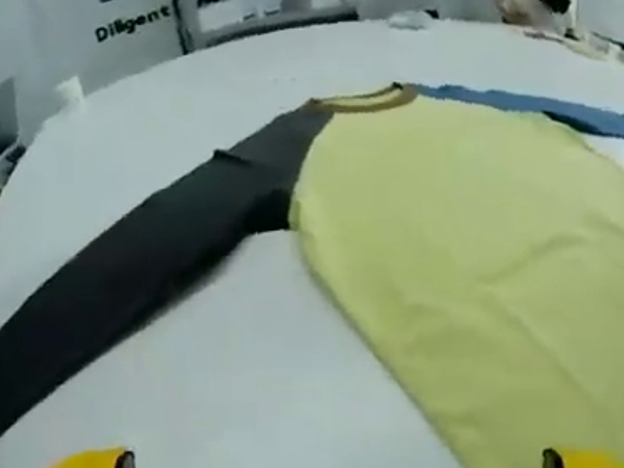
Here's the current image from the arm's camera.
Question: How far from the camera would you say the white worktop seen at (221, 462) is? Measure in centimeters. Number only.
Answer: 12.4

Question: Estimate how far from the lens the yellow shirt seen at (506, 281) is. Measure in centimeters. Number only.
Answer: 17.8

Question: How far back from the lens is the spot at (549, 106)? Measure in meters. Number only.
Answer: 0.401

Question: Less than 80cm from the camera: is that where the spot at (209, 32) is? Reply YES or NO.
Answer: NO

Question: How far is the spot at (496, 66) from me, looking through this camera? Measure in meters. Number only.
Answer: 0.566

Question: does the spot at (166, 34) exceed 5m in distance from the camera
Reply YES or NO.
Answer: NO

